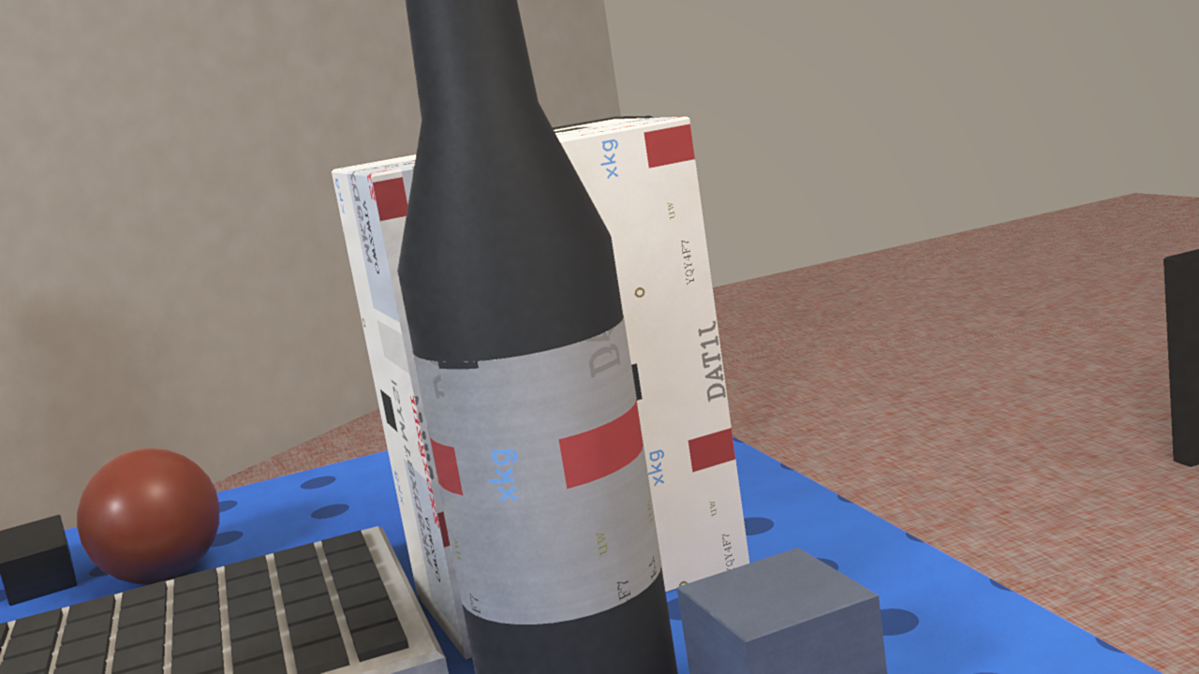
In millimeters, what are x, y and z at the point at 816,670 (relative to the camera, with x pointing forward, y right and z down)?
(312, 56, 86)

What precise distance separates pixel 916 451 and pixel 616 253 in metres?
2.690

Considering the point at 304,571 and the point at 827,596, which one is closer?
the point at 827,596

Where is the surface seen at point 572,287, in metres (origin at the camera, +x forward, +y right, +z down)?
(0.314, -0.007, -0.013)

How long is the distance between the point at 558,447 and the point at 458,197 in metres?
0.071

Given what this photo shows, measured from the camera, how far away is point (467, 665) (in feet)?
1.306

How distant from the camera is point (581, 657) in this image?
0.331 metres

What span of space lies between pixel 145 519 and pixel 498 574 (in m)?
0.219

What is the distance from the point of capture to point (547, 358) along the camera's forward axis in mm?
313

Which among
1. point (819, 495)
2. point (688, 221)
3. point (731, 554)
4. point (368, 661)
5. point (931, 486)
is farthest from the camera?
point (931, 486)

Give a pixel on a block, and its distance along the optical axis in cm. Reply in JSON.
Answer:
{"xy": [36, 560], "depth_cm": 51.4}

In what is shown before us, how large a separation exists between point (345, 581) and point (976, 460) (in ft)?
8.548

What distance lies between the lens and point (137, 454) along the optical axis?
19.76 inches

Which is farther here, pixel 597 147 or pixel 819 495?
pixel 819 495

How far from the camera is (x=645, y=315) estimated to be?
1.338 feet

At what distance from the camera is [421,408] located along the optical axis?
38.1 centimetres

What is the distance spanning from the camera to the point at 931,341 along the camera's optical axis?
3.913m

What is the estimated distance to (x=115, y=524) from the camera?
1.584 ft
